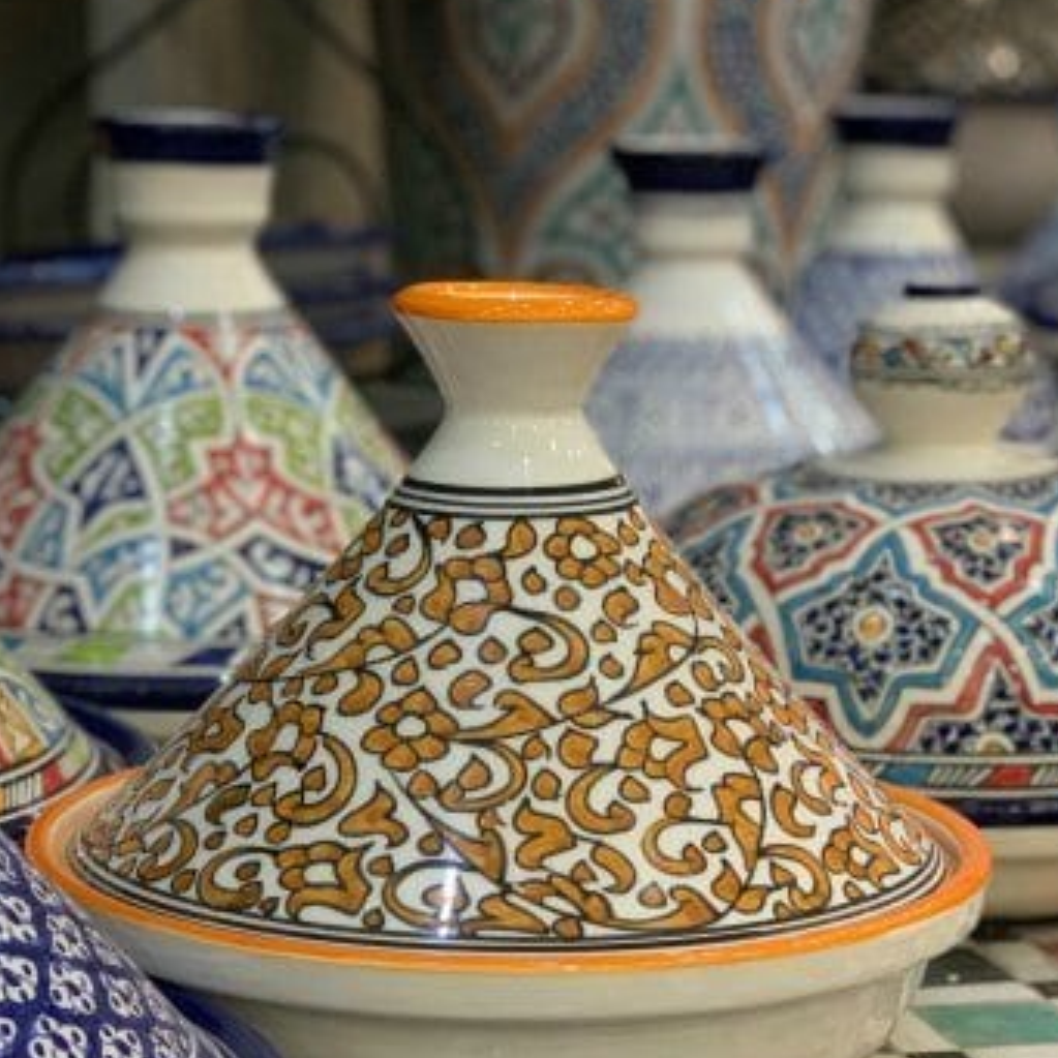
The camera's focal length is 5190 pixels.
The camera is separated from the surface at x=972, y=367 by 6ft.
In this image, the depth of the surface at x=575, y=941 is roughly 5ft.
The tagine base bowl located at x=541, y=1019 lies at roughly 5ft from the camera.
Seen from the camera, the surface at x=63, y=1040 lies at a depth of 4ft.
The distance between the camera and the surface at x=150, y=826 comes out to 5ft.
